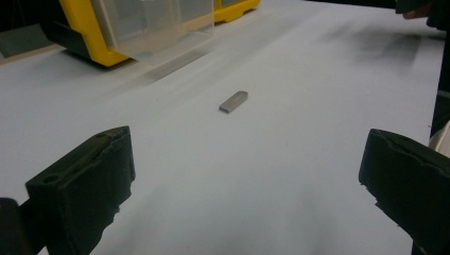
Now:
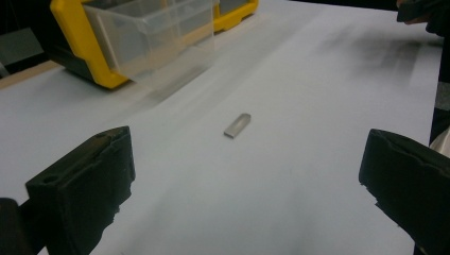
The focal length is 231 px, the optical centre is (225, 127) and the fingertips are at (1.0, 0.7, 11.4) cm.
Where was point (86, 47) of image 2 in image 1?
[83, 19]
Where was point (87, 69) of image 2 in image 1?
[84, 45]
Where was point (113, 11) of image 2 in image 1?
out of view
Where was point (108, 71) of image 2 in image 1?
[105, 48]
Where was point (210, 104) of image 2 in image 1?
[207, 83]
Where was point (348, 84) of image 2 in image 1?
[348, 70]
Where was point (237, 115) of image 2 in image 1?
[234, 92]
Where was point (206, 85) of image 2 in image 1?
[204, 67]
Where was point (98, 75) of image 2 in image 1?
[94, 51]
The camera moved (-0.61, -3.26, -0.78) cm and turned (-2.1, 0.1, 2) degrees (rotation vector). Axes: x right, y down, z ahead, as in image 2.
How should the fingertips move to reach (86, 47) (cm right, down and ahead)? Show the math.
Same point in image 1: (83, 19)
Lens distortion: small
Without the rotation = (83, 19) rotated by (2.1, -0.1, -2) degrees = (76, 14)
Shift in y = 14 - 47 = -33 px
Pixels from centre = 14 - 127 = -113 px
Depth = (focal length * move down - pixels from centre * move ahead) / shift = (231 * (-3.26) - (-113) * (-0.78)) / (-33) = (-753.06 - 88.14) / (-33) = -841.2 / (-33) = 25.5 cm
Right of the camera: about -15.5 cm
Down from the camera: about -9.0 cm
From the fingertips = (right, down, depth) - fingertips = (-15.5, -9.0, 25.5) - (1.0, 0.7, 11.4) = (-16.5, -9.7, 14.1) cm
Between the fingers? no
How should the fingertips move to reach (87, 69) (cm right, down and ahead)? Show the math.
Same point in image 1: (84, 45)
Lens distortion: small
Without the rotation = (84, 45) rotated by (2.1, -0.1, -2) degrees = (79, 40)
Shift in y = 40 - 69 = -29 px
Pixels from centre = 40 - 127 = -87 px
Depth = (focal length * move down - pixels from centre * move ahead) / shift = (231 * (-3.26) - (-87) * (-0.78)) / (-29) = (-753.06 - 67.86) / (-29) = -820.92 / (-29) = 28.3 cm
Right of the camera = (x - centre x) * depth / focal length = (87 - 225) * 28.3 / 231 = -16.9 cm
Down from the camera = (y - centre y) * depth / focal length = (69 - 127) * 28.3 / 231 = -7.1 cm
From the fingertips = (right, down, depth) - fingertips = (-16.9, -7.1, 28.3) - (1.0, 0.7, 11.4) = (-17.9, -7.8, 16.9) cm
Between the fingers? no
